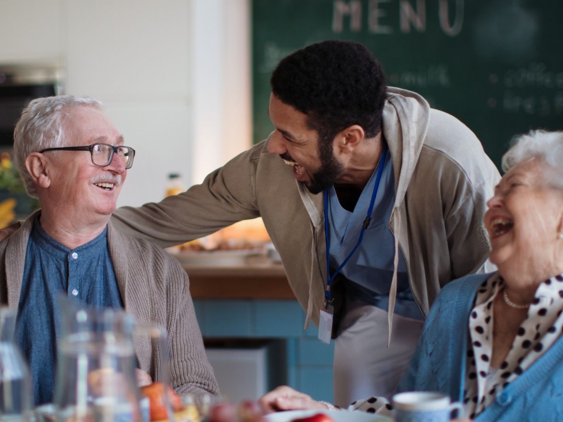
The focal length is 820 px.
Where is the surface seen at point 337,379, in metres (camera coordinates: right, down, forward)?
(0.16, 0.49, 2.39)

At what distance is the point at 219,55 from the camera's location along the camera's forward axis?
525 centimetres

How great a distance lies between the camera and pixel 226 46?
534cm

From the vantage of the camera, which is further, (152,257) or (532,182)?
(152,257)

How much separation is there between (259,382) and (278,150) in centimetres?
93

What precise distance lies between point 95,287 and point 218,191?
21.7 inches

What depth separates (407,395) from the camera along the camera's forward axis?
128 cm

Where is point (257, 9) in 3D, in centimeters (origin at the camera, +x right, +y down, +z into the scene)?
(-15, -129, 529)

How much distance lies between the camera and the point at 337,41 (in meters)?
1.98

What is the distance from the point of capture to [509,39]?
5.04 m

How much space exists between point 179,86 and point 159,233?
2.63m

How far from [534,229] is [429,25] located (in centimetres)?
376

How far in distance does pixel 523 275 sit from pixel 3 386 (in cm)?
99

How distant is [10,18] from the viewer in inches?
197

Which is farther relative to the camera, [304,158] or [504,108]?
[504,108]

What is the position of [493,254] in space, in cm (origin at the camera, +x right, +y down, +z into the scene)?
(41, 9, 161)

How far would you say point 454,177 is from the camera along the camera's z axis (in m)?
1.95

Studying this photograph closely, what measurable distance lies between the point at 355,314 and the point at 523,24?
3.31 meters

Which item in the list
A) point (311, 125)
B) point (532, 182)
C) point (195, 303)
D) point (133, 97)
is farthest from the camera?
point (133, 97)

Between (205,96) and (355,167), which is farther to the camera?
(205,96)

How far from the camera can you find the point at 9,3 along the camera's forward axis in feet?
16.4

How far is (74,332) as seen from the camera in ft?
3.39

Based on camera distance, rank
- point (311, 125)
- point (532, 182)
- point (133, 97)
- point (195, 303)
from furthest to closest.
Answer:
point (133, 97) → point (195, 303) → point (311, 125) → point (532, 182)
